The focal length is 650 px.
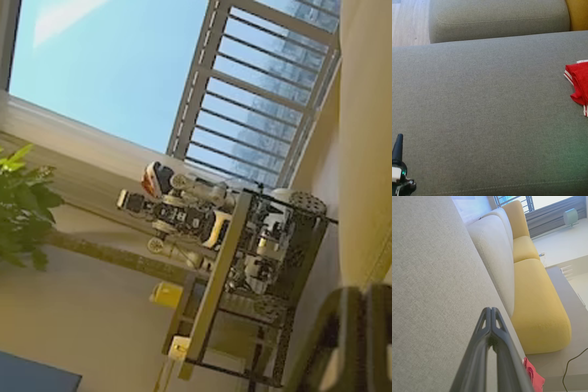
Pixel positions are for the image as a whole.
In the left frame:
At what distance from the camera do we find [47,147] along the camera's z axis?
4653mm

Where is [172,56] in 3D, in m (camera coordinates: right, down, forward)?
(-0.124, -0.878, 4.370)

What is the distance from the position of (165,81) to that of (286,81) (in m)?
0.787

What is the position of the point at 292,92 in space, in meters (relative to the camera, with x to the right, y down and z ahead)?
(0.624, -0.678, 4.295)

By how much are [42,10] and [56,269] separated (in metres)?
1.614

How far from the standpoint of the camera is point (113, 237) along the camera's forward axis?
13.520ft

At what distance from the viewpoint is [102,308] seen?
3797 millimetres

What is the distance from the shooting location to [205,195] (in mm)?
3395

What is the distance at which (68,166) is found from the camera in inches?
179.36

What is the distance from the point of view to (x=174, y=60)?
4.387m

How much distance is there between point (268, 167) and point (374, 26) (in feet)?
11.099

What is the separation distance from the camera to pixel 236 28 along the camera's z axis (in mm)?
4197

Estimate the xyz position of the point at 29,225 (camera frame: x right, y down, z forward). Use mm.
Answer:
(-889, 175, 3933)

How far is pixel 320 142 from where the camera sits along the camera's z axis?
4146mm

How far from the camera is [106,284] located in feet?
13.012
